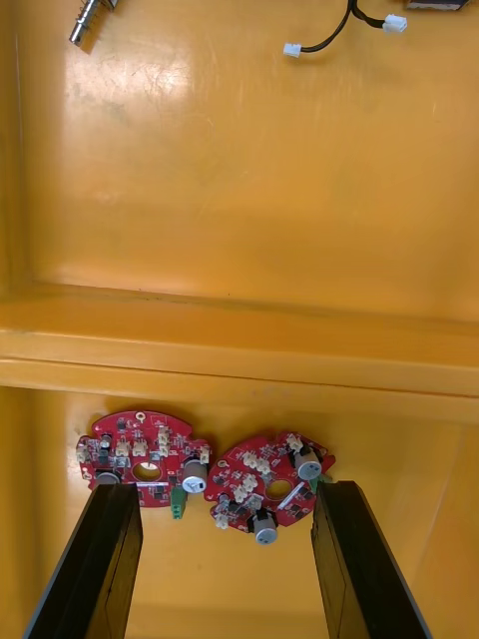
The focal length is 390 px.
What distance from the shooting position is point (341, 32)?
20.1cm

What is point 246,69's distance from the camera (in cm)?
20.6

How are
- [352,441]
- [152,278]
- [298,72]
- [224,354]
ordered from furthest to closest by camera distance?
[352,441] → [152,278] → [298,72] → [224,354]

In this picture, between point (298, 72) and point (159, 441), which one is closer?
point (298, 72)

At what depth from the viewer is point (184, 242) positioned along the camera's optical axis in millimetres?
233

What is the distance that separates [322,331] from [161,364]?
89 mm

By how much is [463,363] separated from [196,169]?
17.4cm

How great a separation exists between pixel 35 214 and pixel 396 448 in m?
0.282

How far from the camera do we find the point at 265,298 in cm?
24.4

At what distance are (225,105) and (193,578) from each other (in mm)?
343

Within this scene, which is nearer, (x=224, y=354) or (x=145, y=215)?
(x=224, y=354)

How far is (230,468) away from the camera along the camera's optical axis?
0.262 m

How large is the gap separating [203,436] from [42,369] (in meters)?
0.124

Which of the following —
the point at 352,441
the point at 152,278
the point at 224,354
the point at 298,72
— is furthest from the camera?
the point at 352,441

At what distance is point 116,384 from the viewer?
18.9 centimetres

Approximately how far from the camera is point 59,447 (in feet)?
0.898

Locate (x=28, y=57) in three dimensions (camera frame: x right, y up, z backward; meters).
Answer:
(-0.106, 0.132, -0.203)

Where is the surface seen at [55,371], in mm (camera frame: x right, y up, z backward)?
(-83, -30, -187)

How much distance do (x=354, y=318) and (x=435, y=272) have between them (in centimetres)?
5.7

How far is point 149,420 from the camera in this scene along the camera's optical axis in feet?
0.823

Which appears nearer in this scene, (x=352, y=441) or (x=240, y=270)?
(x=240, y=270)

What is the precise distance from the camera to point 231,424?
0.878ft

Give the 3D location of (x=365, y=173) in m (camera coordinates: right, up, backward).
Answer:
(0.077, 0.078, -0.222)
